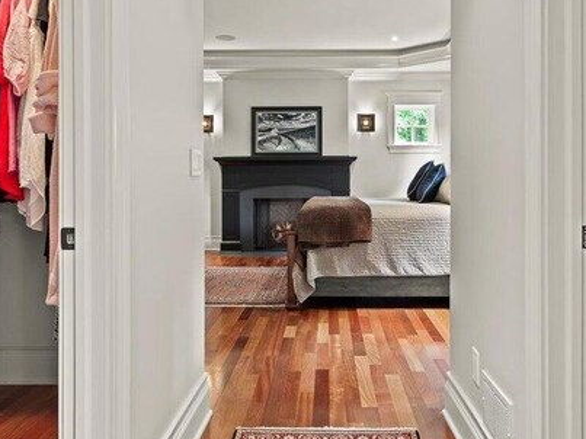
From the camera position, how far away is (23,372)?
8.37 feet

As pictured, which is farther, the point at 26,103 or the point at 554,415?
the point at 26,103

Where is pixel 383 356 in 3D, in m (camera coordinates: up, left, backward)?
(-0.80, -0.53, -3.22)

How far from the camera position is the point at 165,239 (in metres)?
1.82

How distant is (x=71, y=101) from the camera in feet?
4.20

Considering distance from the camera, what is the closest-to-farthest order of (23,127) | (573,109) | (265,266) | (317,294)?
1. (573,109)
2. (23,127)
3. (317,294)
4. (265,266)

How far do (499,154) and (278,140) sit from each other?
594cm

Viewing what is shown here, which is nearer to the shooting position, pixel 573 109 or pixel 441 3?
pixel 573 109

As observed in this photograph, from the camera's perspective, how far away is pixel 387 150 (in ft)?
24.7

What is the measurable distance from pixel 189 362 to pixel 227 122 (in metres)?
5.67

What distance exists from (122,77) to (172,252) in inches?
27.7

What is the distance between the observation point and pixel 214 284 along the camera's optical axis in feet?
17.4

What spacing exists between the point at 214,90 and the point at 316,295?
4198mm

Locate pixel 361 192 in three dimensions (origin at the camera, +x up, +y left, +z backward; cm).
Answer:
(38, -96, -757)

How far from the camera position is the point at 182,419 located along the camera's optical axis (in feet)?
6.71

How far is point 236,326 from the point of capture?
3892 mm

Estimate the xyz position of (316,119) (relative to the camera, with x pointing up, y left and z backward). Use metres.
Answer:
(1.38, -0.33, -7.45)

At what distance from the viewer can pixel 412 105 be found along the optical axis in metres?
7.44

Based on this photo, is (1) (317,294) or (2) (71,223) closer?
(2) (71,223)

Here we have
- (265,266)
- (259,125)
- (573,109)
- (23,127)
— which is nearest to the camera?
(573,109)

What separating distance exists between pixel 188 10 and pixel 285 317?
260cm

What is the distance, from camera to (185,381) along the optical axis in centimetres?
211

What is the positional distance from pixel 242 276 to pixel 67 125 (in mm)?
4428
